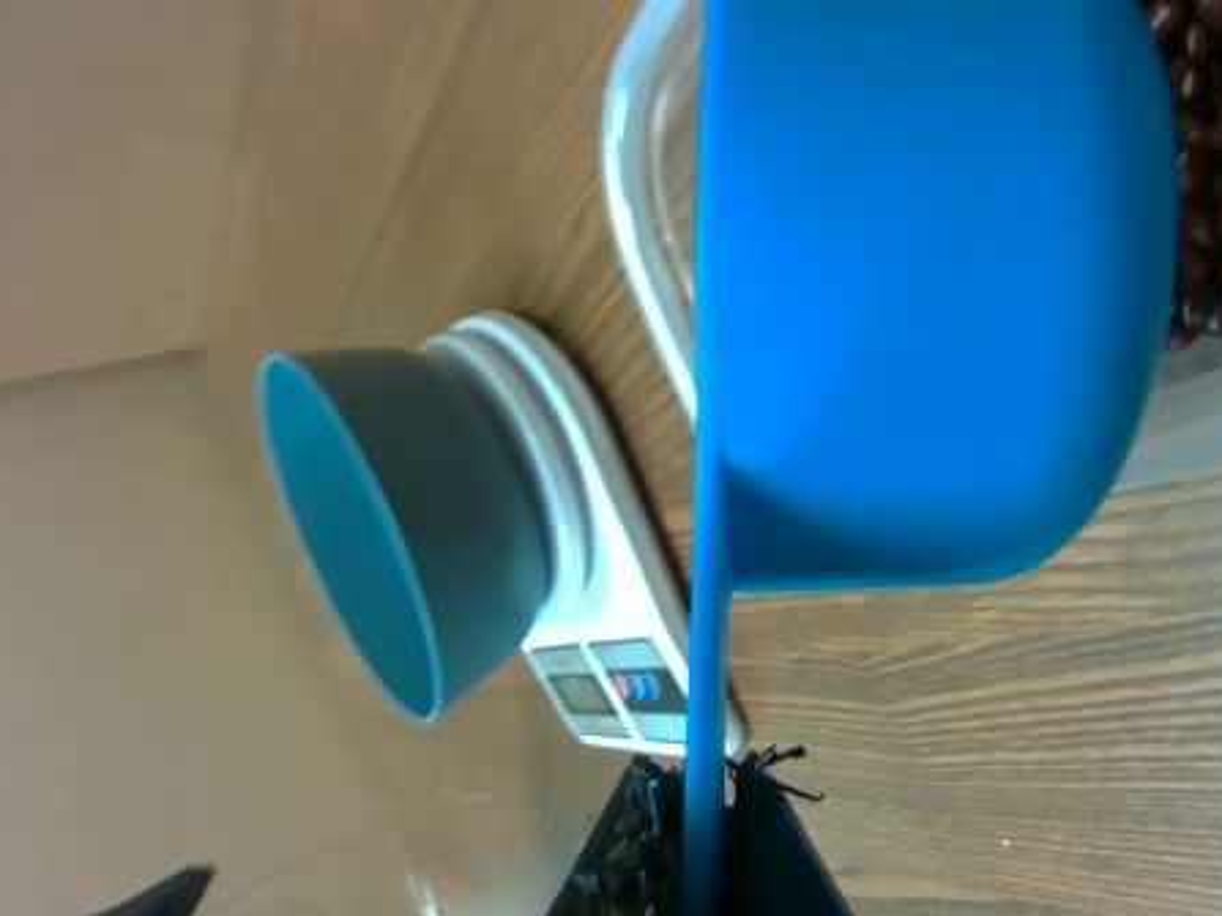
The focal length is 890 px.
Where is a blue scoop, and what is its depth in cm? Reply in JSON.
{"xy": [936, 192], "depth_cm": 8.9}
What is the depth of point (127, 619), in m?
0.98
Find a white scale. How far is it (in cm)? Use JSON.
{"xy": [608, 632], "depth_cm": 39.6}
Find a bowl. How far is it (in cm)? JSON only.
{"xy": [395, 460], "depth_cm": 31.4}
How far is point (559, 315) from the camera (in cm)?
38.0
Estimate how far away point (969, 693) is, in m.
0.27
